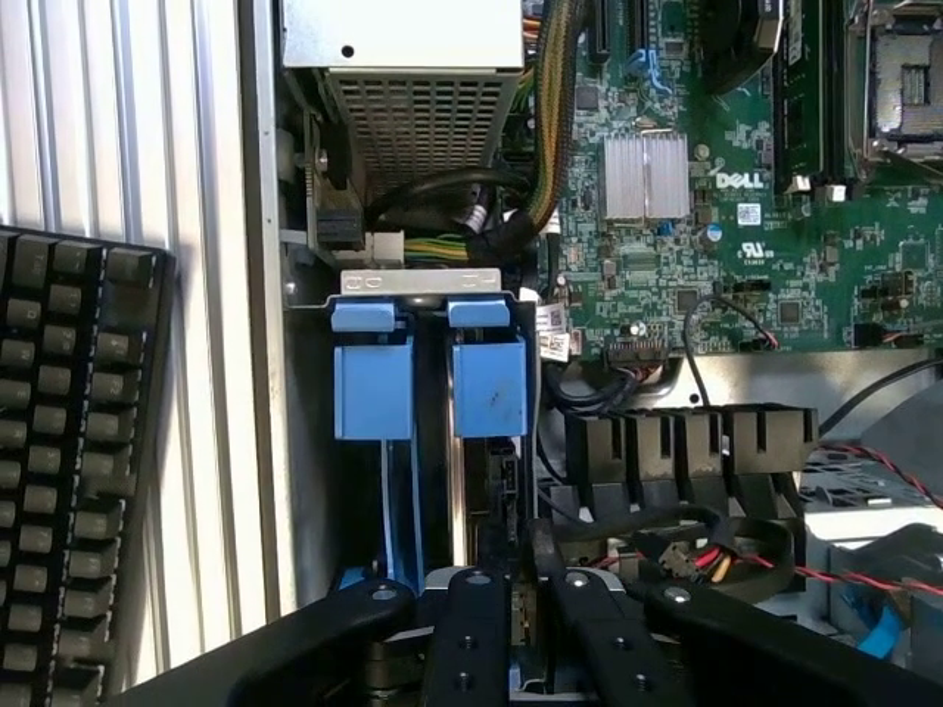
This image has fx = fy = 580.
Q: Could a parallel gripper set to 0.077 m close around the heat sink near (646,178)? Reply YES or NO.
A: YES
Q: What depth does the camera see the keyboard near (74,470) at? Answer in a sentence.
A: Looking through the camera, the keyboard near (74,470) is about 0.285 m away.
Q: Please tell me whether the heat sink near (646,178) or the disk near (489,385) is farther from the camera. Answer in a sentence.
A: Of the pair the heat sink near (646,178) and the disk near (489,385), the one farther out is the heat sink.
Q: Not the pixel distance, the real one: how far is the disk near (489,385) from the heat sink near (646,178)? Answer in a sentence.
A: The disk near (489,385) and the heat sink near (646,178) are 0.187 m apart.
